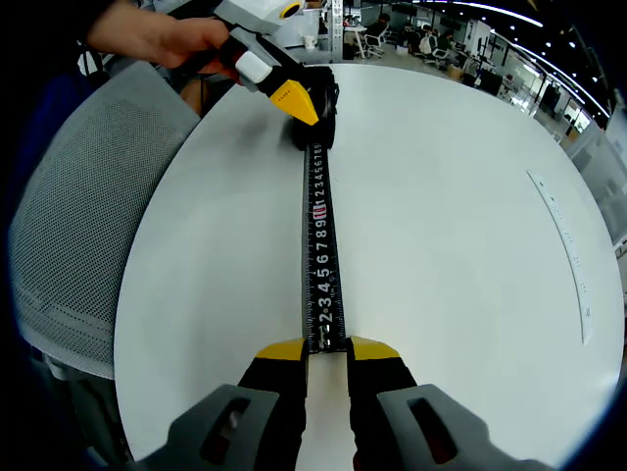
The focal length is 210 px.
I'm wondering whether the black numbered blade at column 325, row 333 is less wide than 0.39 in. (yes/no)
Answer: no
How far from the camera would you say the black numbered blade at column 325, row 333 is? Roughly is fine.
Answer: 11 cm
